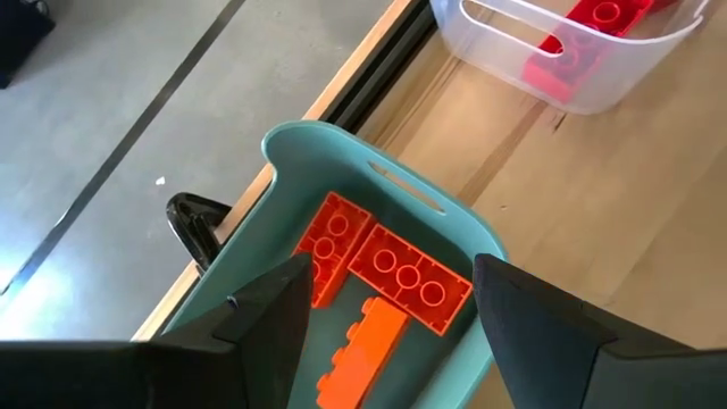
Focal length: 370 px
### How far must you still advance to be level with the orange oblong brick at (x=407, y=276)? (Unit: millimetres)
89 mm.

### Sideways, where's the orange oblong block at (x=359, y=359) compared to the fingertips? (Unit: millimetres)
Left 14 mm.

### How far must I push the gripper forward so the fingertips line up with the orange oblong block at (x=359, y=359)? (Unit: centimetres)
6.0 cm.

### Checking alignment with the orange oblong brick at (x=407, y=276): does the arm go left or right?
Right.

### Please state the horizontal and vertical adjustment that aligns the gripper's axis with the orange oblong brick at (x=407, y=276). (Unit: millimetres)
Right 13 mm, then down 54 mm.

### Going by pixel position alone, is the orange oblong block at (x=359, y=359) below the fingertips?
Yes.

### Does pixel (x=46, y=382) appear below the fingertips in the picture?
Yes.

